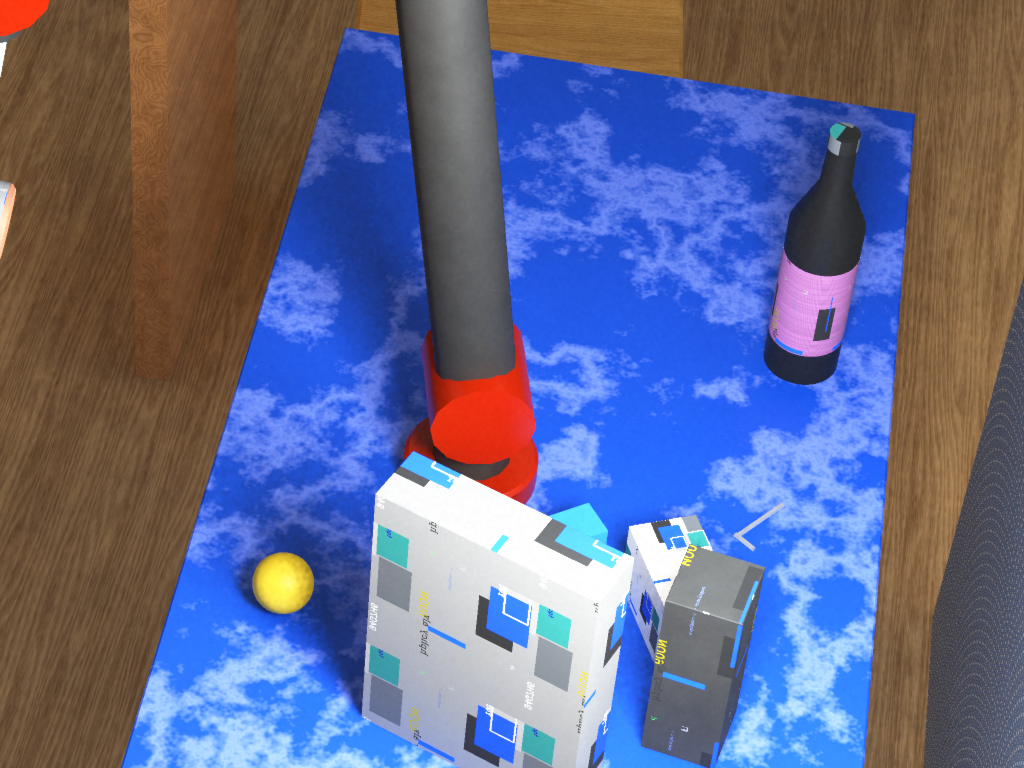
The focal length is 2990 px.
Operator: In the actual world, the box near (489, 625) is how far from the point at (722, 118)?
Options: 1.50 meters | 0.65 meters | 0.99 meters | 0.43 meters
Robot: 0.99 meters
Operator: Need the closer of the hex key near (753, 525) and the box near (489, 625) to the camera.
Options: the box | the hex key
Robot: the box
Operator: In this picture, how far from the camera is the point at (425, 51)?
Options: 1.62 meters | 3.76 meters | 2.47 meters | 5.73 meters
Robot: 2.47 meters
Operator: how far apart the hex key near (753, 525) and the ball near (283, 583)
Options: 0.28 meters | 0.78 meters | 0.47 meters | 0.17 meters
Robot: 0.47 meters
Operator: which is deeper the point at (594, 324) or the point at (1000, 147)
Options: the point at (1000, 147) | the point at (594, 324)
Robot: the point at (1000, 147)
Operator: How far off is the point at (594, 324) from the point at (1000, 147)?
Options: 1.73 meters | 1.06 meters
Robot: 1.73 meters
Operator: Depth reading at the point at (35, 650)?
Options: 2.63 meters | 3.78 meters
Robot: 3.78 meters
